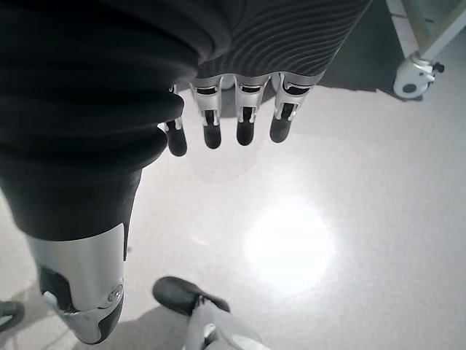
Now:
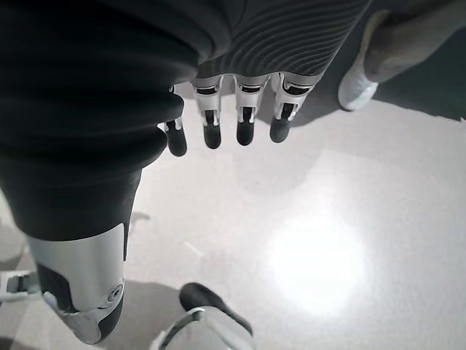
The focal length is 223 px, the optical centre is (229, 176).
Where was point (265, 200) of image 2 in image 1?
[223, 185]
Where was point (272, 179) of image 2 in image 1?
[226, 165]
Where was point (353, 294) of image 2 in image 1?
[314, 252]
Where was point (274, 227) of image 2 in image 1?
[235, 207]
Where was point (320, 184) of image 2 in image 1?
[270, 161]
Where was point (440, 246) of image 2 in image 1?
[377, 196]
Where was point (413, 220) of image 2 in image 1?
[351, 178]
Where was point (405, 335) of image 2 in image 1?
[364, 277]
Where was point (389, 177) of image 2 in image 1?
[326, 145]
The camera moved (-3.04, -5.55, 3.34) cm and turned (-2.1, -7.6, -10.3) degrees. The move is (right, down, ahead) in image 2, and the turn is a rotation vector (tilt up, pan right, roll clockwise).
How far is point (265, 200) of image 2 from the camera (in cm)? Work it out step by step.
Same point in image 1: (223, 185)
Lens distortion: small
With the camera's turn undone = (223, 185) rotated by (2.1, 7.6, 10.3) degrees = (252, 178)
Shift in y = 178 - 200 = -22 px
Pixels from centre = 178 - 176 = 2 px
Depth = (focal length * move down - pixels from centre * move ahead) / shift = (223 * (-5.55) - 2 * 3.34) / (-22) = (-1237.65 - 6.68) / (-22) = -1244.33 / (-22) = 56.6 cm
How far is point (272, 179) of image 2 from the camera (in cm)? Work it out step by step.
Same point in image 1: (226, 165)
Lens distortion: small
With the camera's turn undone = (226, 165) rotated by (2.1, 7.6, 10.3) degrees = (258, 159)
Shift in y = 159 - 179 = -20 px
Pixels from centre = 159 - 176 = -17 px
Depth = (focal length * move down - pixels from centre * move ahead) / shift = (223 * (-5.55) - (-17) * 3.34) / (-20) = (-1237.65 - (-56.78)) / (-20) = -1180.87 / (-20) = 59.0 cm
